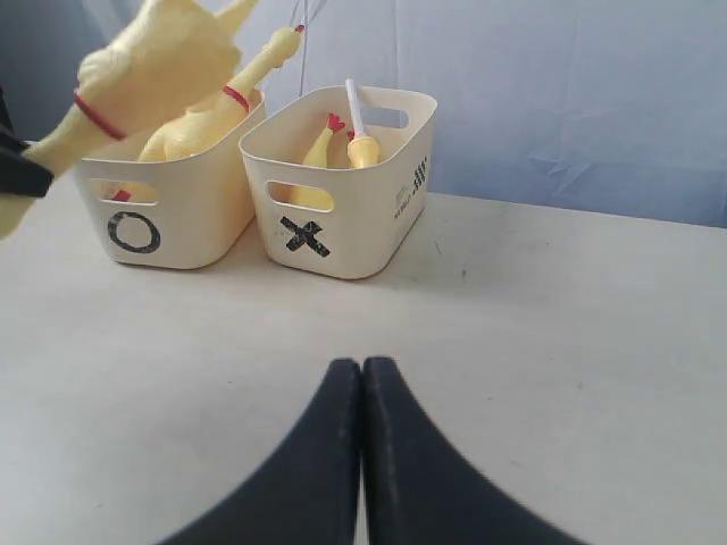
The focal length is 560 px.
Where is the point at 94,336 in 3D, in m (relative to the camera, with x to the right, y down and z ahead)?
(-0.272, 0.090, 0.574)

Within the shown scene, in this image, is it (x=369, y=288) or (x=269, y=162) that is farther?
(x=369, y=288)

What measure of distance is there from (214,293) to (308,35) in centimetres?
47.0

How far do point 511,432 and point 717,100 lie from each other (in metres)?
0.552

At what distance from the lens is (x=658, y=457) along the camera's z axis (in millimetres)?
433

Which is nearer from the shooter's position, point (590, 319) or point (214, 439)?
point (214, 439)

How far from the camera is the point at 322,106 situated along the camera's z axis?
0.752m

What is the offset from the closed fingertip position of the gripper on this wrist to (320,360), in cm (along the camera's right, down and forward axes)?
(-3.8, 7.5, 41.1)

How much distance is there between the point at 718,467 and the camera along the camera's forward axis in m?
0.423

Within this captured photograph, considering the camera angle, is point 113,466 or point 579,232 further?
point 579,232

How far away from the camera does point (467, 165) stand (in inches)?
35.79

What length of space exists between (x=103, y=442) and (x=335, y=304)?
0.818 feet

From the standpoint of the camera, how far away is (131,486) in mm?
431

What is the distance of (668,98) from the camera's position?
75.1 centimetres

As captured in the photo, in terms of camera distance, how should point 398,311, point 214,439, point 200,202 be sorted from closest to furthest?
point 214,439
point 398,311
point 200,202

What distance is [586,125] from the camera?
809mm

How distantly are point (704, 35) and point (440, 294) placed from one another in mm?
469

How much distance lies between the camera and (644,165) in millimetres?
810

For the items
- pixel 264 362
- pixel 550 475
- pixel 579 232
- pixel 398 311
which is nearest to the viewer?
pixel 550 475

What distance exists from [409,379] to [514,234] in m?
0.280

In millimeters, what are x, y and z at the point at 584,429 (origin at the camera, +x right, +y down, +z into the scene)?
(180, 147, 456)

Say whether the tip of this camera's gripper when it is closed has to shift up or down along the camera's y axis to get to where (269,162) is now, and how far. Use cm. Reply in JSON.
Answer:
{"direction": "up", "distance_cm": 11.8}

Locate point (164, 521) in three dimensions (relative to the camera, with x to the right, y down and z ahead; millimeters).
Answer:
(-142, 196, 406)

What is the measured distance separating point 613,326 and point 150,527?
444mm

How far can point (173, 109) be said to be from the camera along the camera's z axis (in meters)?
0.401

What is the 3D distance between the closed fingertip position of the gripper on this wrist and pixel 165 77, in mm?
334

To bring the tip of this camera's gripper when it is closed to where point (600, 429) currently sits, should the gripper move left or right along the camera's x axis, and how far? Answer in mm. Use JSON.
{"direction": "right", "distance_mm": 193}
